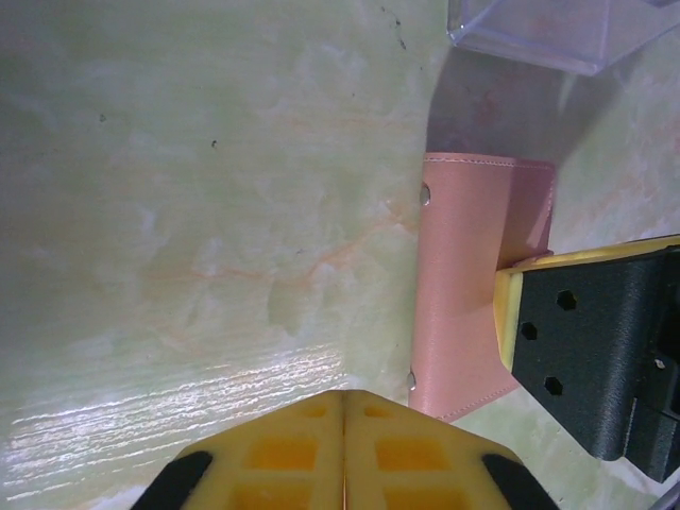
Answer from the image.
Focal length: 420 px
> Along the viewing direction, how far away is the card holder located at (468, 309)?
About 0.160 metres from the camera.
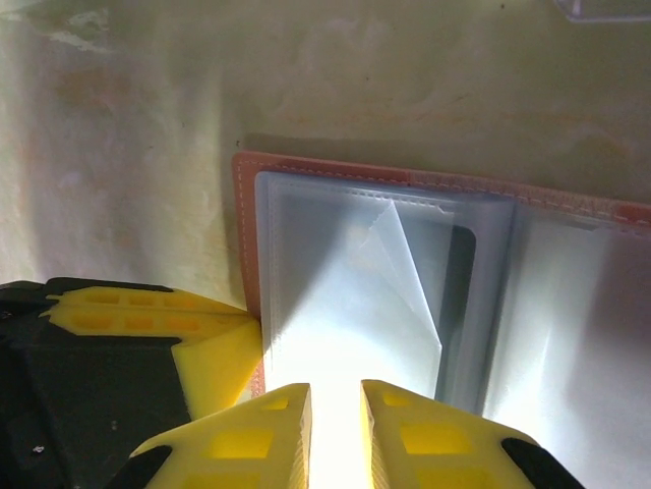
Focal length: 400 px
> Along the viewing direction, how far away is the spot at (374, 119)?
About 0.101 metres from the camera.
